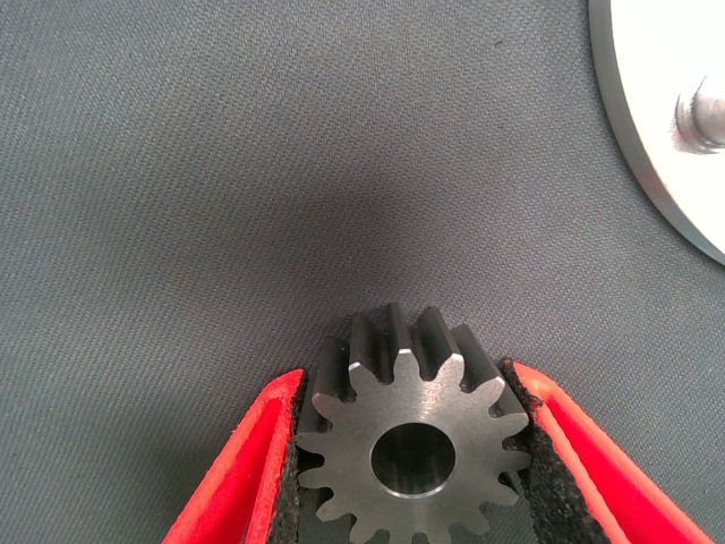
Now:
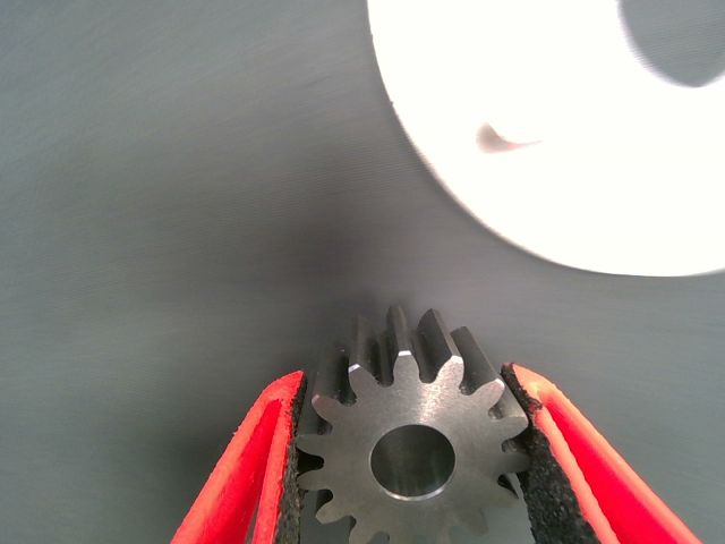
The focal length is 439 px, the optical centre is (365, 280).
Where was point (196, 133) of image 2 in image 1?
[319, 97]
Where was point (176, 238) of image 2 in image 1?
[279, 225]
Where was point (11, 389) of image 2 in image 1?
[69, 389]
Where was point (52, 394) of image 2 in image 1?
[115, 399]
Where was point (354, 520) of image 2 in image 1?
on the gripper
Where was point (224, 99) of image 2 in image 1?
[359, 57]
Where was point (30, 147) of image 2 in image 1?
[116, 104]
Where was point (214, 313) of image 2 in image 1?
[314, 317]
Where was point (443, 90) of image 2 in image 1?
[641, 61]
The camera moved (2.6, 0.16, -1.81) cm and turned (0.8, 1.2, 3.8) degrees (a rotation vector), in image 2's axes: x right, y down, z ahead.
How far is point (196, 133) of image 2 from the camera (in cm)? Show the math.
In image 1: (319, 97)
Lens distortion: small
Corrected for the turn = (319, 97) rotated by (-0.8, -1.2, -3.8) degrees = (298, 107)
Shift in x = 298 - 196 = 102 px
Pixels from centre = 298 - 365 = -67 px
Depth = (focal length * move right - pixels from centre * move ahead) / shift = (439 * 2.6 - (-67) * (-1.81)) / 102 = (1141.4 - 121.27) / 102 = 1020.13 / 102 = 10.0 cm
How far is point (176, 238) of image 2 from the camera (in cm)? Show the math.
In image 1: (279, 225)
Lens distortion: small
Corrected for the turn = (279, 225) rotated by (-0.8, -1.2, -3.8) degrees = (266, 237)
Shift in x = 266 - 176 = 90 px
Pixels from centre = 266 - 365 = -99 px
Depth = (focal length * move right - pixels from centre * move ahead) / shift = (439 * 2.6 - (-99) * (-1.81)) / 90 = (1141.4 - 179.19) / 90 = 962.21 / 90 = 10.7 cm
